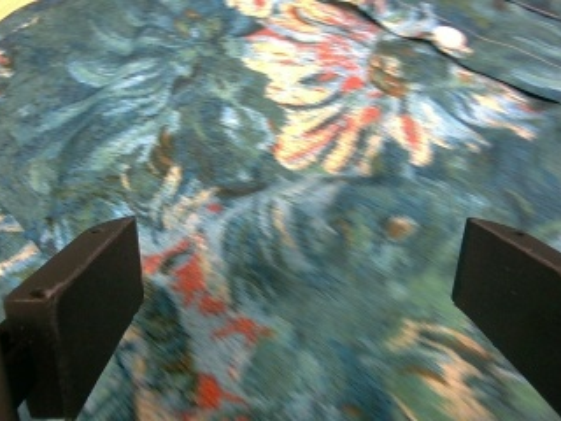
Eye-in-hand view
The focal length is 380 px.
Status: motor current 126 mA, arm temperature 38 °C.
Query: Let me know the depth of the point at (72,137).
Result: 14.8 centimeters
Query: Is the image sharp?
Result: No, it's somewhat blurry.
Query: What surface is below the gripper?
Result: It is a blue-green surface with a colorful, painterly floral pattern.
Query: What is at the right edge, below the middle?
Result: It is a dark gripper finger.
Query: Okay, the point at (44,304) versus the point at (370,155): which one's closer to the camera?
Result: the point at (44,304)
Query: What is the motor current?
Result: 126 mA
